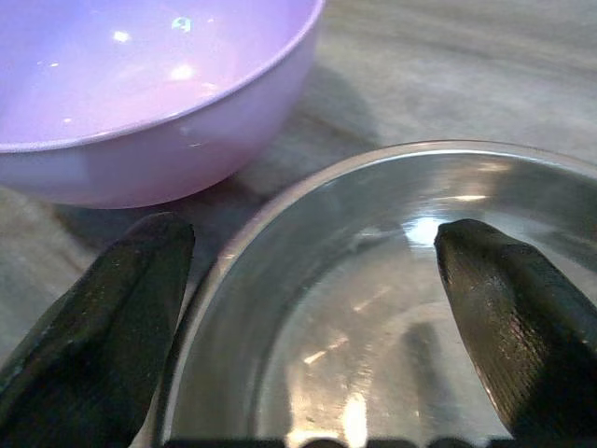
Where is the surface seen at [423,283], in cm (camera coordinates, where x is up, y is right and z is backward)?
(-2.1, 4.1, -12.3)

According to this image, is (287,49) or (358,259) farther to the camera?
(358,259)

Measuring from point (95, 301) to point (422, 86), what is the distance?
0.17 meters

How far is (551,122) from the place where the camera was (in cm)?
16.2

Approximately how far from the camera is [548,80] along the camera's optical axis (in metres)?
0.18

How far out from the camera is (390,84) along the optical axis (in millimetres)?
184

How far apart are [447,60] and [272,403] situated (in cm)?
17.9

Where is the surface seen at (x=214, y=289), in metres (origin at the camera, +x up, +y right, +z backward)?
(-0.019, -0.022, -0.101)

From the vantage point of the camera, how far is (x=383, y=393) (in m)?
0.11

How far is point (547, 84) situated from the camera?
0.18 meters

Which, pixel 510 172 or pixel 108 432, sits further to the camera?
pixel 510 172

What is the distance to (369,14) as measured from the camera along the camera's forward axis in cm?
22.4

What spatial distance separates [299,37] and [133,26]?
0.12 metres

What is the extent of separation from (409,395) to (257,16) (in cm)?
16.3

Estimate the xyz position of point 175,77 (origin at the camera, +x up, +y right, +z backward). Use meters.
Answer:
(0.069, -0.059, -0.184)

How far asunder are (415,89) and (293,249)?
113 mm

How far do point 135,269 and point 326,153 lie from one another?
0.351ft

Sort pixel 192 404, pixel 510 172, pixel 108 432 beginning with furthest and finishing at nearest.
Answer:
pixel 510 172 → pixel 192 404 → pixel 108 432

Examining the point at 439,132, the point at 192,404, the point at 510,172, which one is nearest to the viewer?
the point at 192,404

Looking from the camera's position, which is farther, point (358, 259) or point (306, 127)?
point (306, 127)

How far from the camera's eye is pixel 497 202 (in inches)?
4.83

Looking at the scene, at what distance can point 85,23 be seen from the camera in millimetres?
175

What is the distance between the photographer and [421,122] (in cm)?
16.7
